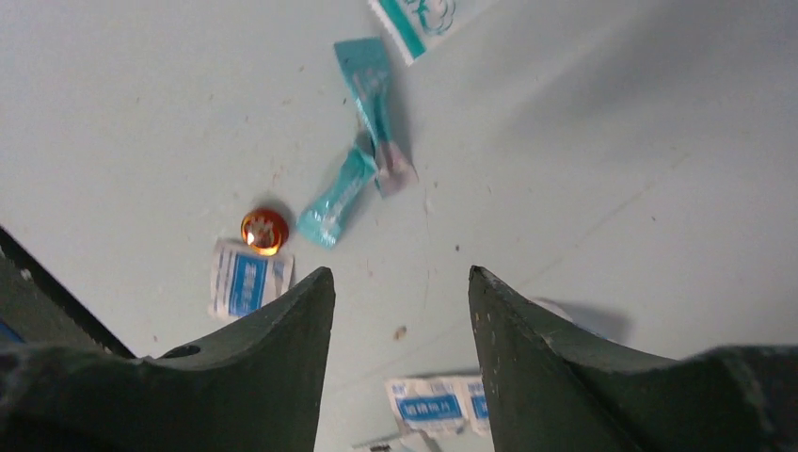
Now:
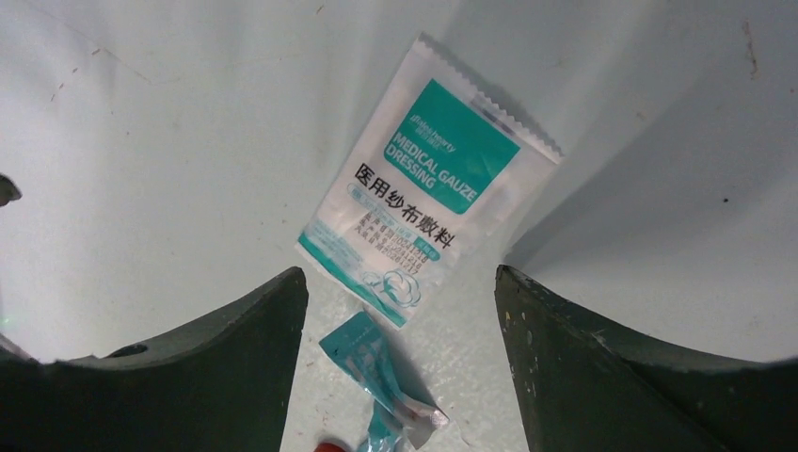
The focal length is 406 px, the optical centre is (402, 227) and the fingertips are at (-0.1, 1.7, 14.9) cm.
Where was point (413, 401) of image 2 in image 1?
[394, 149]
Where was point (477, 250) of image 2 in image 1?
out of view
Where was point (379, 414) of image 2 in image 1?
[362, 147]
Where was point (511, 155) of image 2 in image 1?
out of view
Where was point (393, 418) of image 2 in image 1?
[374, 156]
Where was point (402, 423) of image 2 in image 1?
[379, 164]
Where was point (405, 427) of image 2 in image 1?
[380, 171]
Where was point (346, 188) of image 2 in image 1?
out of view
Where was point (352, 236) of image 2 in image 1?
out of view
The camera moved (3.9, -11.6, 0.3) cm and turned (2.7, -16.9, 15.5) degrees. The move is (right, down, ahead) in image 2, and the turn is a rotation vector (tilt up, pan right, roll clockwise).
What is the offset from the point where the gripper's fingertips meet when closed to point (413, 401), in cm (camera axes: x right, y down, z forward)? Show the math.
In image 1: (394, 149)
Lens distortion: small
Without the rotation = (394, 149) rotated by (-2.7, 16.9, -15.5) degrees = (496, 155)
Shift in y = 155 - 401 = -246 px
Pixels from centre = 155 - 227 = -72 px
Depth = (focal length × move down - pixels from centre × move ahead) / shift = (406 × (-11.6) - (-72) × 0.3) / (-246) = (-4709.6 - (-21.6)) / (-246) = -4688 / (-246) = 19.1 cm
Right of the camera = (x - centre x) × depth / focal length = (413 - 402) × 19.1 / 406 = 0.5 cm
Down from the camera = (y - centre y) × depth / focal length = (401 - 227) × 19.1 / 406 = 8.2 cm
From the fingertips = (right, down, depth) - fingertips = (0.5, 8.2, 19.1) - (-0.1, 1.7, 14.9) = (0.6, 6.5, 4.2) cm
Between the fingers? no
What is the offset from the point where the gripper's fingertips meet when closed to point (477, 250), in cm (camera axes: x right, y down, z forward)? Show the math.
In image 1: out of view, so can't triangulate
Depth by eye ≈ 15.0 cm
Right of the camera = (x - centre x) × depth / focal length = (477 - 402) × 15.0 / 406 = 2.8 cm
Down from the camera = (y - centre y) × depth / focal length = (250 - 227) × 15.0 / 406 = 0.8 cm
From the fingertips = (right, down, depth) - fingertips = (2.8, 0.8, 15.0) - (-0.1, 1.7, 14.9) = (2.9, -0.9, 0.1) cm
Between the fingers? maybe
